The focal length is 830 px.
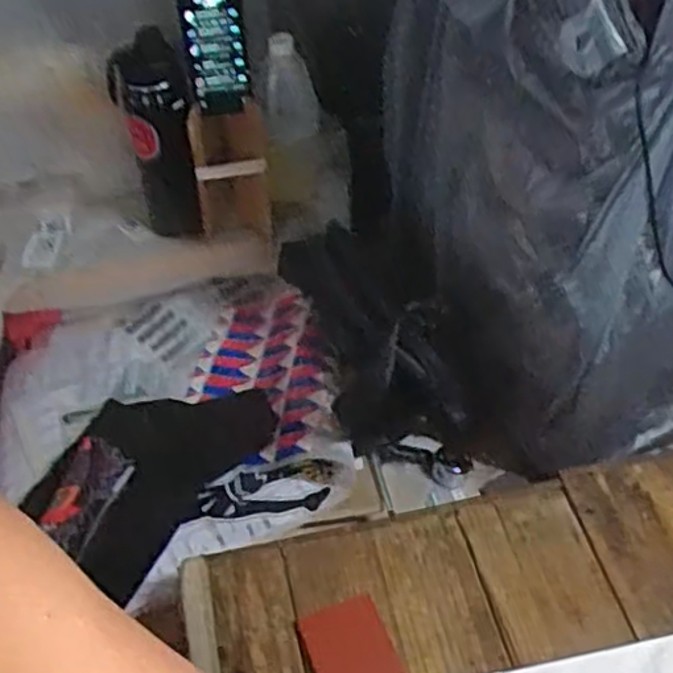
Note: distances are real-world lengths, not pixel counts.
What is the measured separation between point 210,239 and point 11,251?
0.279 metres

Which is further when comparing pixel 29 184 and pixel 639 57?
pixel 29 184

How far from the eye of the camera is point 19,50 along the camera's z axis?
1.103 metres

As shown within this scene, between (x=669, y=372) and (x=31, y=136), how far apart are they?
2.887 feet

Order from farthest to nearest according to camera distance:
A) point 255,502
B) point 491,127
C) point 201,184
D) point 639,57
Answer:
1. point 201,184
2. point 255,502
3. point 491,127
4. point 639,57

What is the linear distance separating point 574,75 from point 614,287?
0.204 meters

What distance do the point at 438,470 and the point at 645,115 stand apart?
1.647ft

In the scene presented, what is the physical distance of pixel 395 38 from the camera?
95.3cm

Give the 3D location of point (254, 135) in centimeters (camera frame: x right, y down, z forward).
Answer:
(-10.9, -26.6, 111.0)

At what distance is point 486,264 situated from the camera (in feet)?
3.091

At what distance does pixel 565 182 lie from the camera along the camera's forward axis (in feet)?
2.537

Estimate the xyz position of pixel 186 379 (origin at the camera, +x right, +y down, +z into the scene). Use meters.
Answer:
(-0.205, 0.059, 1.143)

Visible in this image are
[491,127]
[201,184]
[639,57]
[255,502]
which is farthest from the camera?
[201,184]

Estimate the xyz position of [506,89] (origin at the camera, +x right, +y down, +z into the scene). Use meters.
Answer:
(0.168, -0.245, 0.826)

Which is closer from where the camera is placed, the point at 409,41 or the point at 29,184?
the point at 409,41

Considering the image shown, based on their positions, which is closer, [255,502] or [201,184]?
[255,502]

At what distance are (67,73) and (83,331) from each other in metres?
0.356

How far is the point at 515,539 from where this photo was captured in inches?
33.74

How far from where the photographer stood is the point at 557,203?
78.8cm

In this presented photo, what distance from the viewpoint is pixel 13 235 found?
1189 millimetres

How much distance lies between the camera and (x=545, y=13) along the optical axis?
2.324 feet

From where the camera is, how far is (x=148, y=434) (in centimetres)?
106.9

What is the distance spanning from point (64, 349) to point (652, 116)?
0.851 meters
